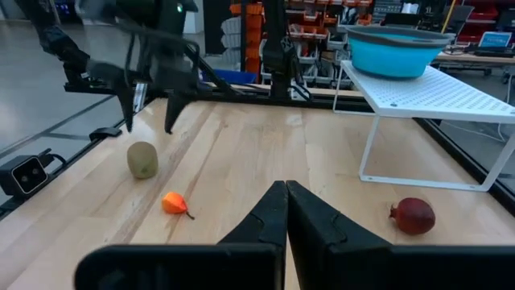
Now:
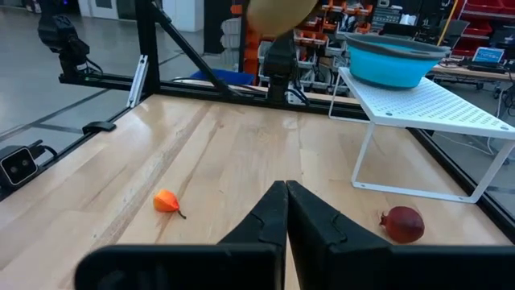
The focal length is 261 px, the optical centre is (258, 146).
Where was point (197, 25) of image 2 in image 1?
[197, 27]
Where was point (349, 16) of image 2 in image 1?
[350, 8]
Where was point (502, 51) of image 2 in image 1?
[509, 34]
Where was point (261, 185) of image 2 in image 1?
[267, 183]
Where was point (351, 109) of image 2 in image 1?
[355, 102]
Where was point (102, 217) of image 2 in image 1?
[112, 221]
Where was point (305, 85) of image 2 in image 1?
[308, 81]
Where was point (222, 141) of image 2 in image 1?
[227, 141]
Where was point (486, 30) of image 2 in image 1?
[492, 13]
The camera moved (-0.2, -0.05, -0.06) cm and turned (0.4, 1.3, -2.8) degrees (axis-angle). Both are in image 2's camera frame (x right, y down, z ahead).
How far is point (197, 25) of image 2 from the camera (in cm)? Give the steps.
In image 1: (197, 27)
Lens distortion: small
Corrected for the turn = (197, 27) rotated by (-0.4, -1.3, 2.8) degrees = (197, 26)
Shift in y = 26 - 25 = 1 px, too small to triangulate
Estimated depth ≈ 488.1 cm
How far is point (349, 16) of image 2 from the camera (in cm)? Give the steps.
In image 1: (350, 8)
Lens distortion: small
Corrected for the turn = (350, 8) rotated by (-0.4, -1.3, 2.8) degrees = (350, 16)
Shift in x = 350 - 349 = 1 px, too small to triangulate
Estimated depth ≈ 203.0 cm
